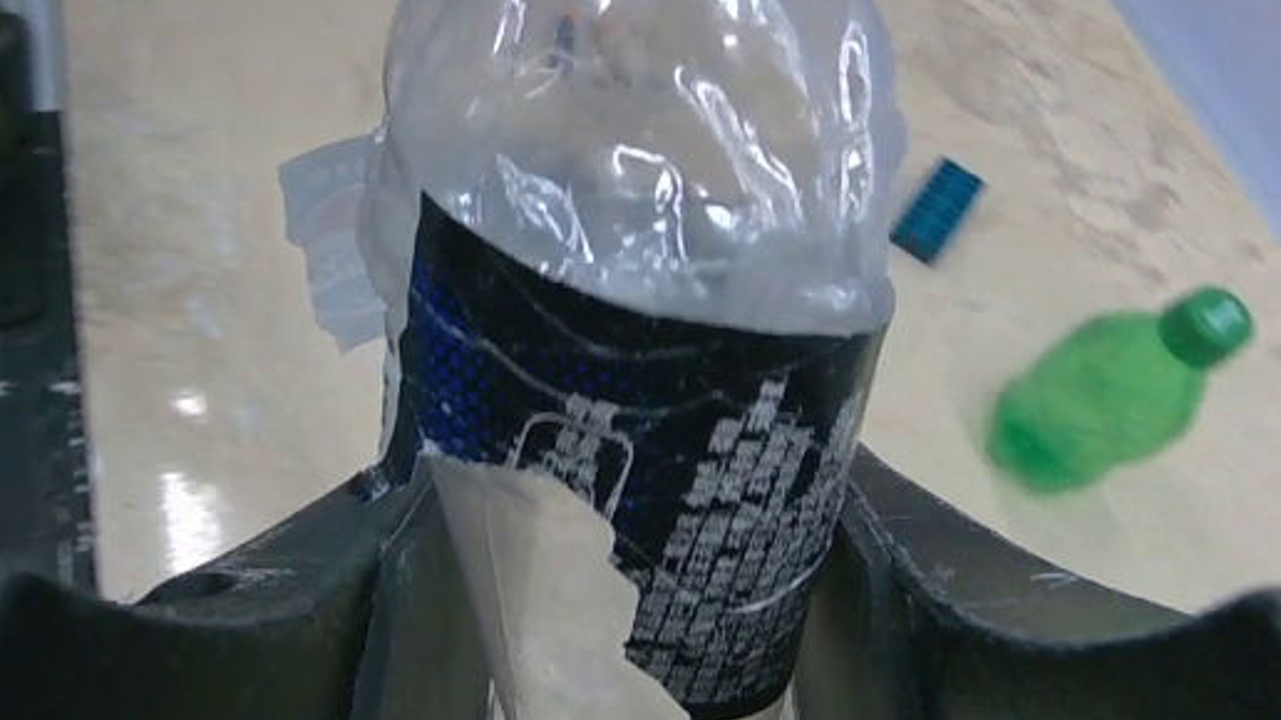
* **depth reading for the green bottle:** 43 cm
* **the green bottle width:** 6 cm
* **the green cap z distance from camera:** 39 cm
